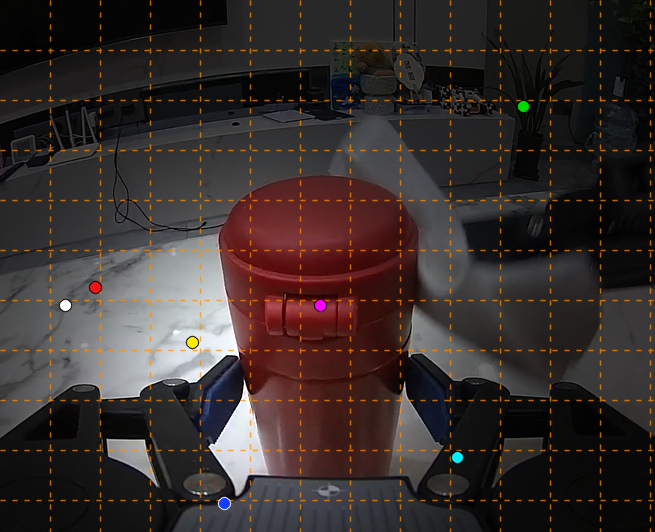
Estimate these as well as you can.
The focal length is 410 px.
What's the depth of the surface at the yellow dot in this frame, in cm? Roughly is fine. ~34 centimeters
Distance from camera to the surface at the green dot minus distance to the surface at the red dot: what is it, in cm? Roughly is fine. ~133 centimeters
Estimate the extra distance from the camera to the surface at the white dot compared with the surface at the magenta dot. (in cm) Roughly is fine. ~27 centimeters
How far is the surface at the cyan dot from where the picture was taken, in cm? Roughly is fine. ~7 centimeters
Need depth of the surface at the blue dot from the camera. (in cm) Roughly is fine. ~6 centimeters
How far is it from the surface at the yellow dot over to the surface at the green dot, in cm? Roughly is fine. ~194 centimeters
